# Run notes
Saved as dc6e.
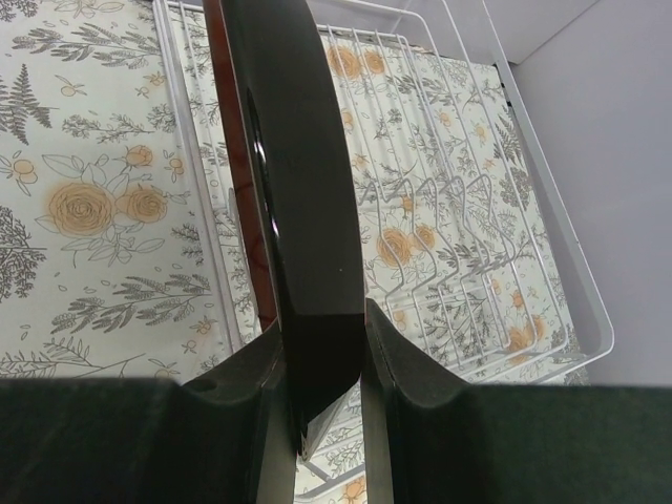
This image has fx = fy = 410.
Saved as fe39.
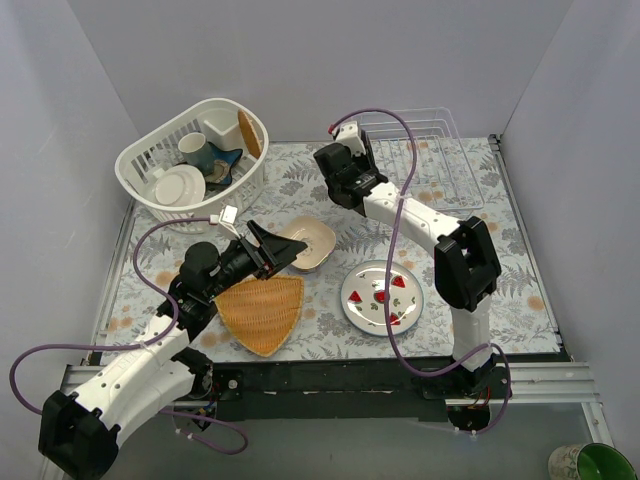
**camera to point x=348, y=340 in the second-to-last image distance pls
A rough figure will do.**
Somewhere near 11 cm.

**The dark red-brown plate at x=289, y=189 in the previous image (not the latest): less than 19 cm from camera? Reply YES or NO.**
YES

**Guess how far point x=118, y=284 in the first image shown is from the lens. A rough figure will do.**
Its depth is about 28 cm.

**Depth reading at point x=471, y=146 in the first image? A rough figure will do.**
Close to 50 cm.

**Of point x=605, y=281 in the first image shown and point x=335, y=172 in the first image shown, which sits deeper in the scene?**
Point x=605, y=281 in the first image shown is further away.

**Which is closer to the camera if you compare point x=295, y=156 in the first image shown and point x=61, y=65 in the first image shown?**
Point x=295, y=156 in the first image shown is closest.

